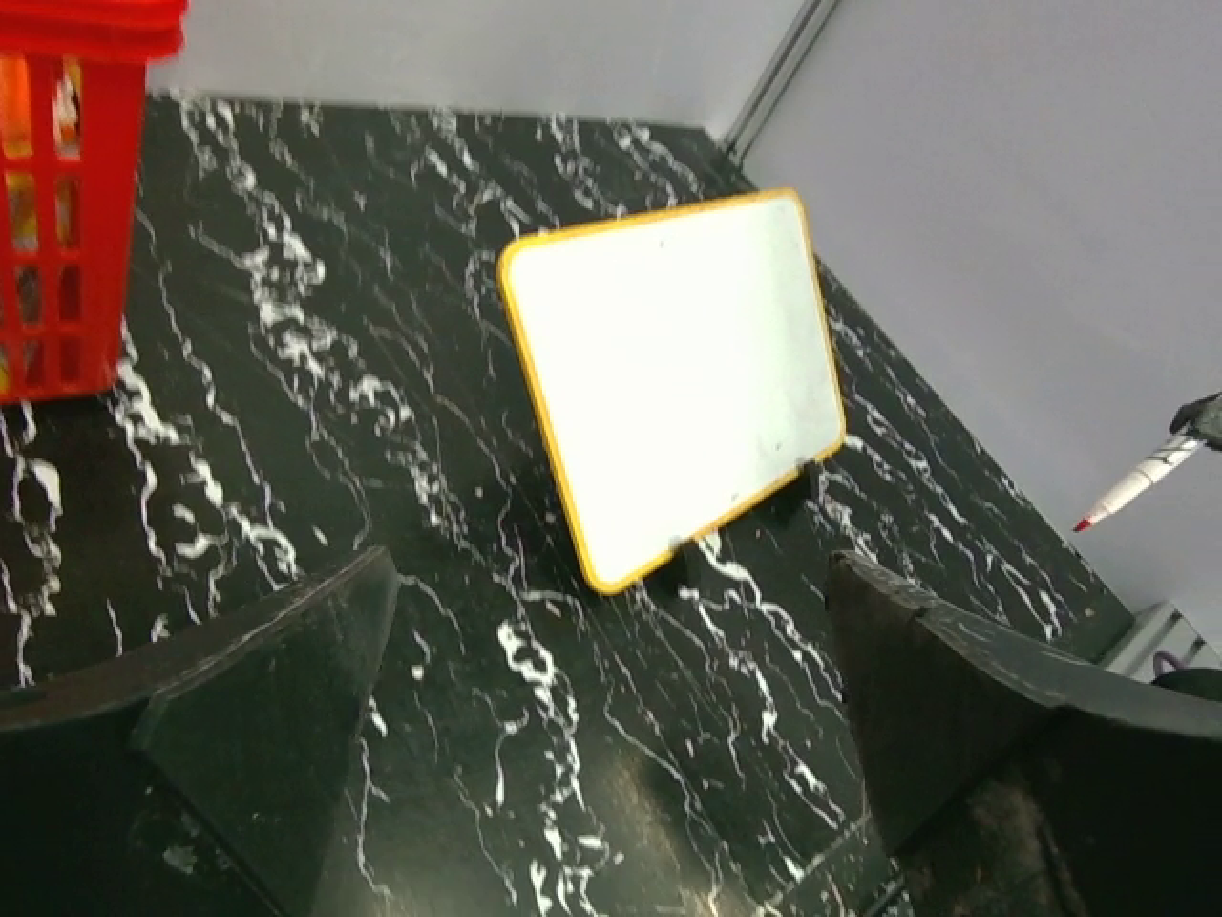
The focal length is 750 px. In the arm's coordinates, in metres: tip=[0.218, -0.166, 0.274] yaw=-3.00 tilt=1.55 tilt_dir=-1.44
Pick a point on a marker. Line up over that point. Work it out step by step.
Marker: pixel (1180, 447)
Going straight down, the gripper lands at: (377, 839)
Error right in the image: about 0.261 m
Error up in the image: about 0.121 m
Image right, in the arm's axes = (cos(yaw), sin(yaw)) = (cos(-3.00), sin(-3.00)) = (-0.990, -0.141)
Image up, in the arm's axes = (-sin(yaw), cos(yaw)) = (0.141, -0.990)
Move = error right * image right + error up * image up = 0.261 * (-0.990, -0.141) + 0.121 * (0.141, -0.990) = (-0.241, -0.157) m
New position = tip + move = (0.218, -0.166) + (-0.241, -0.157) = (-0.023, -0.323) m
Length of the move = sqrt((-0.241)^2 + (-0.157)^2) = 0.288 m
Lined up already (within 0.02 m)? 0.288 >= 0.02, so no
